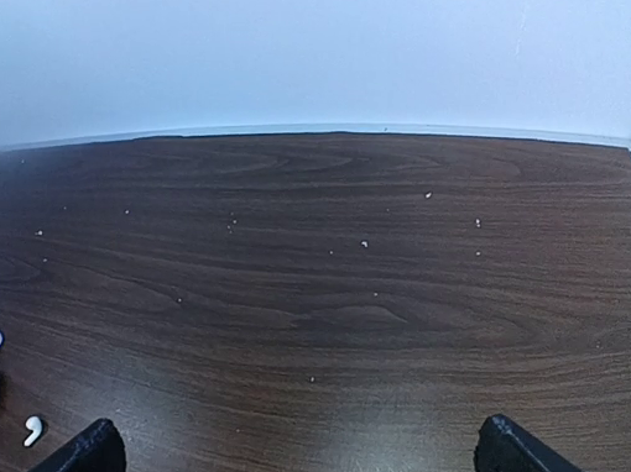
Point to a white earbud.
[35, 429]
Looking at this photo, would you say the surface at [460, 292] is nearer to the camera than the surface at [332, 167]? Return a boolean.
true
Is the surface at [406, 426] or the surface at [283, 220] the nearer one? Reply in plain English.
Out of the surface at [406, 426] and the surface at [283, 220], closest to the camera is the surface at [406, 426].
